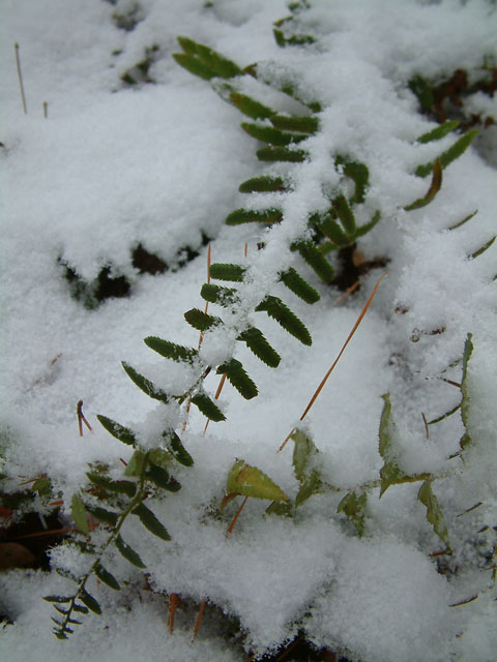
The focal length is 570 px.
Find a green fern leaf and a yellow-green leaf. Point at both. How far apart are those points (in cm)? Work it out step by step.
Green fern leaf: pixel (466, 392), depth ≈ 27.0 cm
Yellow-green leaf: pixel (433, 511), depth ≈ 25.6 cm
Difference in the image plane ≈ 5.5 cm
Depth difference = 27.0 - 25.6 = 1.4 cm
Total distance = √(difference in the image plane² + depth difference²) = √(5.5² + 1.4²) = 5.7 cm
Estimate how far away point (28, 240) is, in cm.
36.7
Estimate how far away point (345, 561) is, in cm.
27.9
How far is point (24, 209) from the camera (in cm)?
37.7
